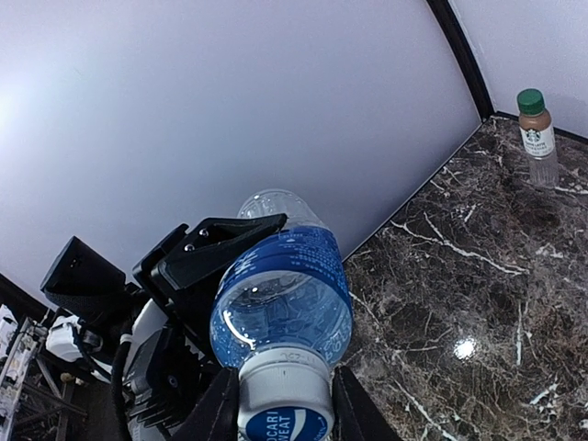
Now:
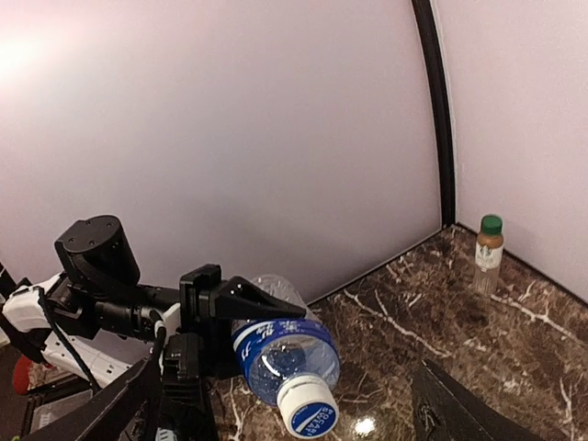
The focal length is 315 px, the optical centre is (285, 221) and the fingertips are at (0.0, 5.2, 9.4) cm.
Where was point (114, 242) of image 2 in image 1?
[71, 261]
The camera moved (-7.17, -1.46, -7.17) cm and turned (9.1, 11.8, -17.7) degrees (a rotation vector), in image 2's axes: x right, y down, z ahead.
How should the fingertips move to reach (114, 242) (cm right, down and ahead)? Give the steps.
In image 1: (71, 261)
Lens distortion: too large to triangulate
Depth ≈ 23.6 cm
Right of the camera ≈ -14.3 cm
Down from the camera ≈ 1.7 cm
Offset = (right, down, depth) - fingertips = (-14.3, 1.7, 23.6) - (0.0, 5.2, 9.4) = (-14.3, -3.5, 14.2) cm
Would the fingertips close on that exact spot? no
